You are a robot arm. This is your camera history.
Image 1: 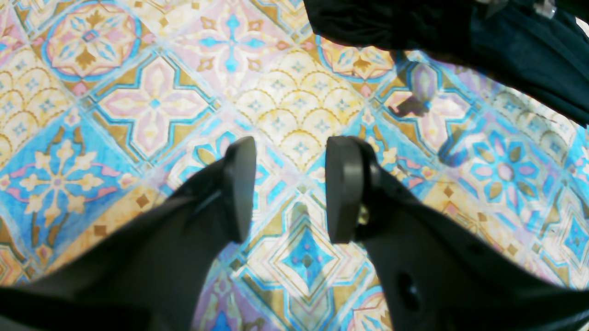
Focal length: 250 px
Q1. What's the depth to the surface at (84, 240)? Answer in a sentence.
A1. The surface at (84, 240) sits about 176 mm away.

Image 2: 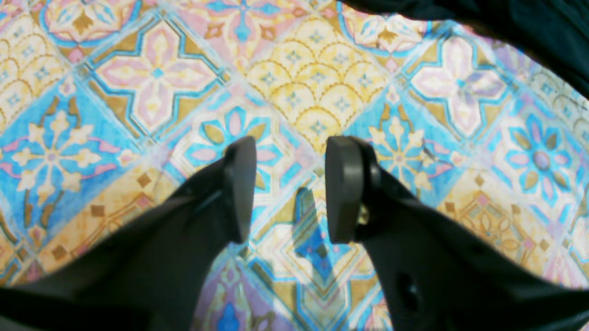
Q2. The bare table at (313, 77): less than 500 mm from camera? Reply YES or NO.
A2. YES

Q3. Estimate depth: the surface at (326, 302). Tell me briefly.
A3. Depth: 164 mm.

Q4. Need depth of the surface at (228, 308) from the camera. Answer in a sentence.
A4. It's roughly 159 mm from the lens.

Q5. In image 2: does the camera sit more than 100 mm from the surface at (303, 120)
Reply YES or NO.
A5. YES

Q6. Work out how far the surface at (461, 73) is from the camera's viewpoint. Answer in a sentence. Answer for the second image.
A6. It's about 212 mm away.

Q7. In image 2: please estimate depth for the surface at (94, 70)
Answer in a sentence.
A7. The surface at (94, 70) sits about 187 mm away.

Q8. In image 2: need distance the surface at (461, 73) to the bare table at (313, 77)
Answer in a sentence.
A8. It's about 128 mm.

